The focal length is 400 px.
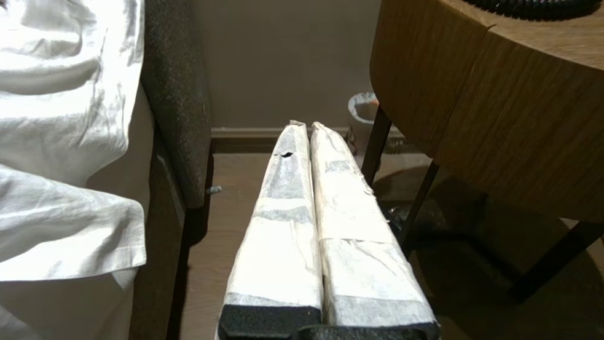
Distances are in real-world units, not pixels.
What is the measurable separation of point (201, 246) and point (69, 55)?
0.614 m

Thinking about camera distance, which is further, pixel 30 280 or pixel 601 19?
pixel 601 19

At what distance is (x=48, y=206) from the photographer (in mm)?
237

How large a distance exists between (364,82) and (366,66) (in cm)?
4.5

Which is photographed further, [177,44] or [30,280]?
[177,44]

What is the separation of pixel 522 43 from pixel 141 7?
332mm

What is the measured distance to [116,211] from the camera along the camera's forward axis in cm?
27.4

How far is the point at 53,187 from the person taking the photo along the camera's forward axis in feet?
0.788

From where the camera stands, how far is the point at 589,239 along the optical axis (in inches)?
24.11

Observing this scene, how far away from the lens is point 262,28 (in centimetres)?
77.0

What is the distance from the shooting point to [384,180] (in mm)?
983

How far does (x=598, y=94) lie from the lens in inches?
11.38

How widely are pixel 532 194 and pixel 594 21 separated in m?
0.151

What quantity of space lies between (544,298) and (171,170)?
2.445ft

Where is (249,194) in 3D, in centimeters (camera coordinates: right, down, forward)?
(-13.0, 5.9, 97.0)

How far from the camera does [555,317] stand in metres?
0.786

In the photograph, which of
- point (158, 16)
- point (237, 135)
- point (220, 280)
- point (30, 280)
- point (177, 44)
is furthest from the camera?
point (237, 135)

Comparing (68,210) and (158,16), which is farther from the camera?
(158,16)

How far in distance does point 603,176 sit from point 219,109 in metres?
0.769

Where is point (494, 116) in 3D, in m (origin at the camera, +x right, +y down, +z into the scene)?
(0.163, -0.046, 0.345)

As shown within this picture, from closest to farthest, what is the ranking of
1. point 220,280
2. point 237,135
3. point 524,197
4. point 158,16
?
point 524,197 < point 158,16 < point 220,280 < point 237,135

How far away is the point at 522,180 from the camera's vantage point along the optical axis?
372 mm

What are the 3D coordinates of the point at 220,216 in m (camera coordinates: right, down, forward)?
(-0.191, 0.107, 0.925)
